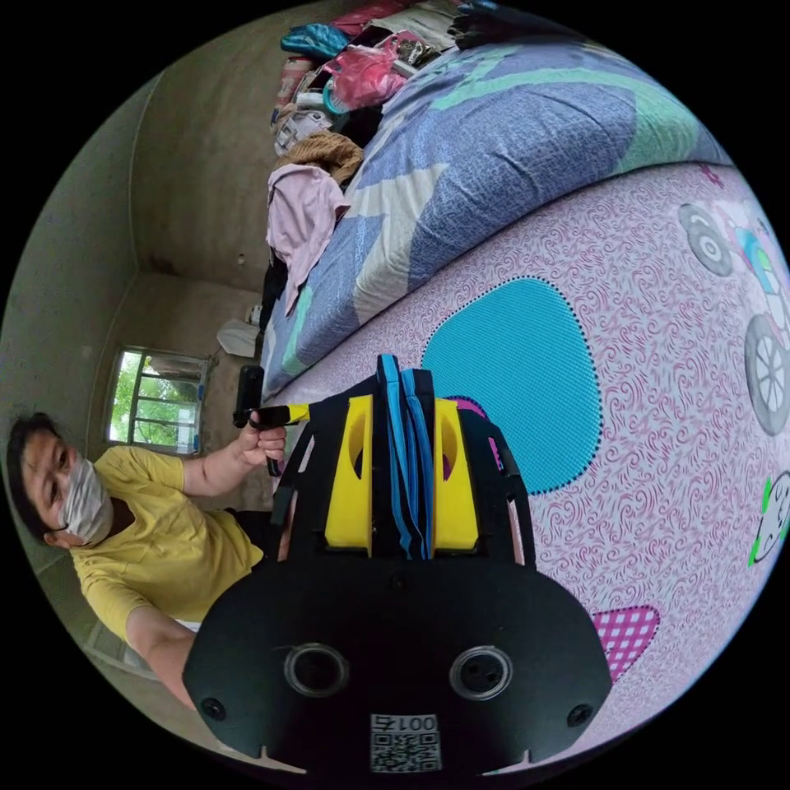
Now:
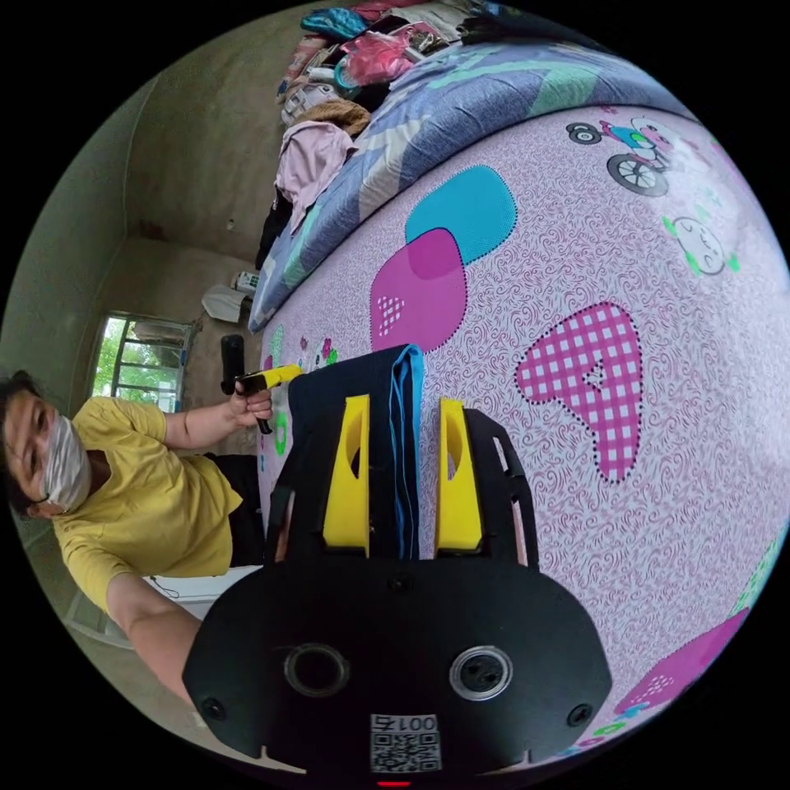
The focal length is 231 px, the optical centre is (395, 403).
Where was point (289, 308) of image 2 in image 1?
[294, 390]
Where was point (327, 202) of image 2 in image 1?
[318, 290]
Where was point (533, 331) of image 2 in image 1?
hidden
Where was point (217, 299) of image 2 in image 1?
[232, 335]
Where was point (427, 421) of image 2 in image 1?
hidden
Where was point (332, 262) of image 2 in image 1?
[333, 366]
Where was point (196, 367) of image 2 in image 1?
[214, 401]
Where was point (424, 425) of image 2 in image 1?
hidden
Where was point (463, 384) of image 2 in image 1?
hidden
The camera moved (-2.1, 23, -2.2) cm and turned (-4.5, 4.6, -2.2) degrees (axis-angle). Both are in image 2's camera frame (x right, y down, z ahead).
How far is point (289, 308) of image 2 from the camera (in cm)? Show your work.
Match in image 1: (294, 390)
Lens distortion: too large to triangulate
Depth ≈ 73.9 cm
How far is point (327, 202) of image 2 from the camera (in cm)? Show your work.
Match in image 1: (318, 290)
Lens distortion: too large to triangulate
Depth ≈ 44.3 cm
